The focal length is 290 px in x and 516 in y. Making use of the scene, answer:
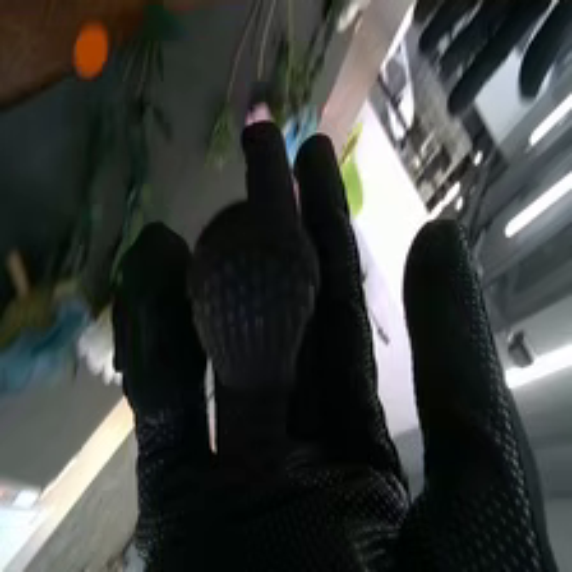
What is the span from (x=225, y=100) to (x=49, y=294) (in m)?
0.135

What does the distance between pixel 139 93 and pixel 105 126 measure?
20 mm

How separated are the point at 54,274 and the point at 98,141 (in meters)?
0.049

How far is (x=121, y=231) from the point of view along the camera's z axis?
7.52 inches

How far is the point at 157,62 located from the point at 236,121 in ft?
0.307

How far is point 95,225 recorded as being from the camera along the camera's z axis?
0.564 ft

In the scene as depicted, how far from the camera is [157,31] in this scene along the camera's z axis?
0.495ft

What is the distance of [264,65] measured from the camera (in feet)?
0.798

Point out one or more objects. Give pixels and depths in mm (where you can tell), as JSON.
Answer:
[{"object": "pink bloom", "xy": [259, 116]}, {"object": "blue bloom", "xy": [39, 351], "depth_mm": 147}]

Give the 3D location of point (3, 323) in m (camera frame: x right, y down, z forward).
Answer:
(-0.139, 0.011, 0.140)

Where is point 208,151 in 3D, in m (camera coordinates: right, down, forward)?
(-0.066, -0.061, 0.235)

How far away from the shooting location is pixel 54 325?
6.04 inches

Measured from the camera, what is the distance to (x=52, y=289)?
0.155 m

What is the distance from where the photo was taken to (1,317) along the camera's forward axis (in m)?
0.141

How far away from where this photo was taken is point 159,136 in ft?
0.608

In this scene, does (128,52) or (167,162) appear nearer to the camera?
(128,52)
